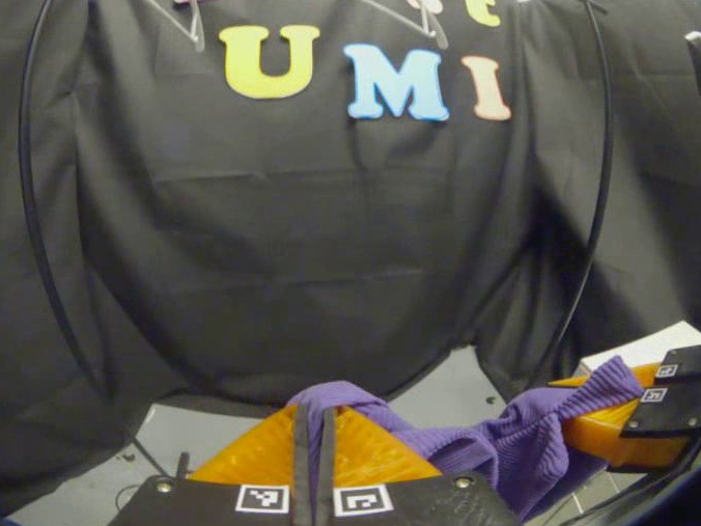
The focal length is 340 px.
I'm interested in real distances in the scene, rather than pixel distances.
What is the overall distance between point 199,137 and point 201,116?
0.07 metres

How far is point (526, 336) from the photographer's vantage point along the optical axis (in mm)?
1186

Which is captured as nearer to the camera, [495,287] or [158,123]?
[158,123]

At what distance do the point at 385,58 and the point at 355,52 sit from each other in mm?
97

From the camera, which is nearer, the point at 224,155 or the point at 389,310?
the point at 224,155

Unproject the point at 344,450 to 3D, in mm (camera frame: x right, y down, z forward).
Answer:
(1, 71, 94)

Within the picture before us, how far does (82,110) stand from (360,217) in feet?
3.19

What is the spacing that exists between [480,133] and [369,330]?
31.37 inches

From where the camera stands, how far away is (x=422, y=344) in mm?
1099

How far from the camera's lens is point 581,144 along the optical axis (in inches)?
36.24

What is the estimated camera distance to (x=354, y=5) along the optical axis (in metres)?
0.77

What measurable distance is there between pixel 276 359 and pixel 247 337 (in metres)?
0.14

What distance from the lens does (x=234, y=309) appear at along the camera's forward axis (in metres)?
0.98

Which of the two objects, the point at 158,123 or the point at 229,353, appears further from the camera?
the point at 229,353

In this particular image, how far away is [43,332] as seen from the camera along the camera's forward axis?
2.079 ft

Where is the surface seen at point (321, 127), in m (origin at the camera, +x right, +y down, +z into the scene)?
(-0.072, -0.434, 0.863)

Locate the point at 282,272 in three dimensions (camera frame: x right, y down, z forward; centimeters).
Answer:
(-19.9, 3.3, 96.5)

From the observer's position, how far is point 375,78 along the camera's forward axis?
0.86 metres

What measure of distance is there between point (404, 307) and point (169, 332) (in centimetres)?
78.1

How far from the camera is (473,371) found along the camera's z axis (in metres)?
1.30

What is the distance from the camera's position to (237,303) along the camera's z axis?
97.9 cm
